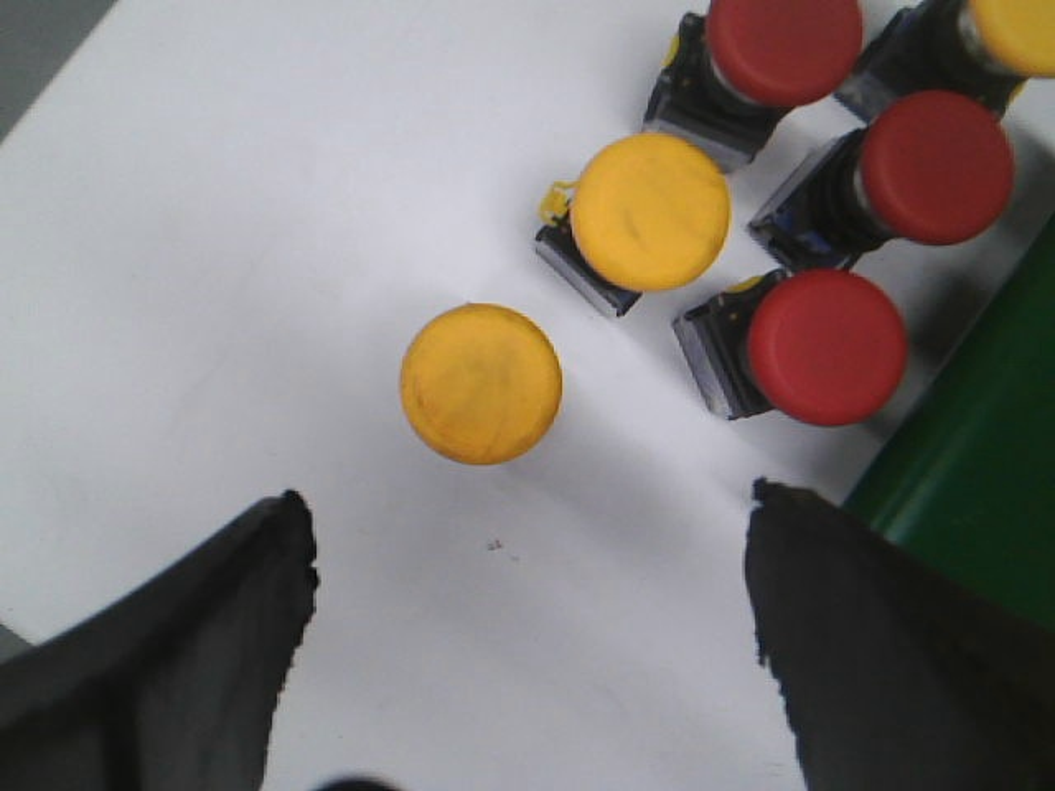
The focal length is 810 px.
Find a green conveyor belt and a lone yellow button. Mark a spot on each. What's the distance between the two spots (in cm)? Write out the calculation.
Green conveyor belt: pixel (973, 478), depth ~ 20.8 cm
Lone yellow button: pixel (480, 384), depth ~ 19.3 cm
Gap across the image ~ 12.7 cm
Depth gap = 20.8 - 19.3 = 1.5 cm
Straight-line distance = sqrt(gap across the image**2 + depth gap**2) = sqrt(12.7**2 + 1.5**2) = 12.8 cm
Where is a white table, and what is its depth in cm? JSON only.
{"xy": [216, 248], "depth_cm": 25.7}
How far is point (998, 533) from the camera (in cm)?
20.8
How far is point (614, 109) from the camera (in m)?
0.266
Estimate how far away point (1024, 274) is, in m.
0.215
